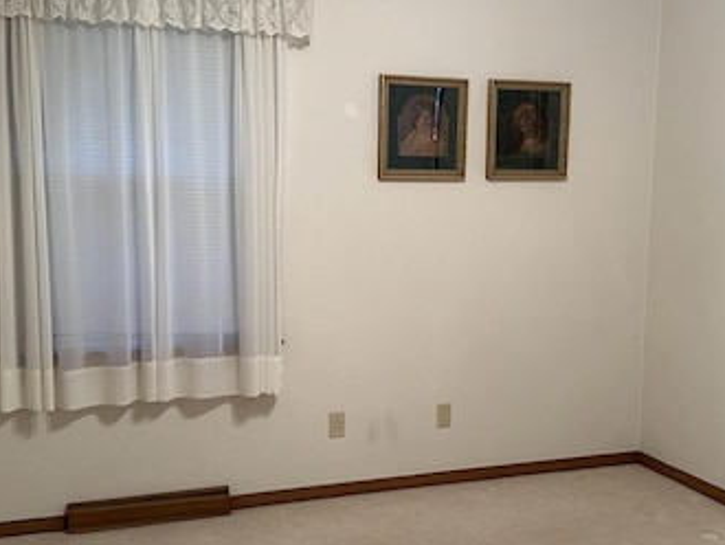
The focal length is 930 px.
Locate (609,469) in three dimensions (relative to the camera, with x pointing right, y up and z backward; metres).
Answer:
(1.21, -0.96, -4.47)

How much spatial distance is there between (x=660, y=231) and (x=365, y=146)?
151cm

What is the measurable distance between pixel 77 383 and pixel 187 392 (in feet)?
1.39

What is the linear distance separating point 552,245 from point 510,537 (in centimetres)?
140

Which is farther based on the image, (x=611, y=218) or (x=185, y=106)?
(x=611, y=218)

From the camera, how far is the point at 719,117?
397 cm

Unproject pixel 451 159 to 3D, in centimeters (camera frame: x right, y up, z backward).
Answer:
(39, 50, -409)

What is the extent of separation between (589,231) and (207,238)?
1.81 metres

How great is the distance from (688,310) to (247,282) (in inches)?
79.0

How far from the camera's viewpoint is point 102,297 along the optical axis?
3.64 m

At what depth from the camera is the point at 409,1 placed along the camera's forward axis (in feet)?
13.0

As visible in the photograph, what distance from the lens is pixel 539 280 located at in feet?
14.2

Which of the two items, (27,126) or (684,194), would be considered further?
(684,194)

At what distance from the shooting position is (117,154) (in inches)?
141

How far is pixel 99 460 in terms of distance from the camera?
376 centimetres

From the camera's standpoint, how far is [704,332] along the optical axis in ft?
13.4

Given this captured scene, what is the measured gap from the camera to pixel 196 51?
365 centimetres

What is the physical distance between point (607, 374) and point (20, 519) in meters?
2.69

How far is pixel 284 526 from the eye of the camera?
3.74 metres

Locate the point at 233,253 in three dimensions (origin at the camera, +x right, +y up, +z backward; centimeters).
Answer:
(-51, 7, -378)

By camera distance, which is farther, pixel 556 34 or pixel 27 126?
pixel 556 34
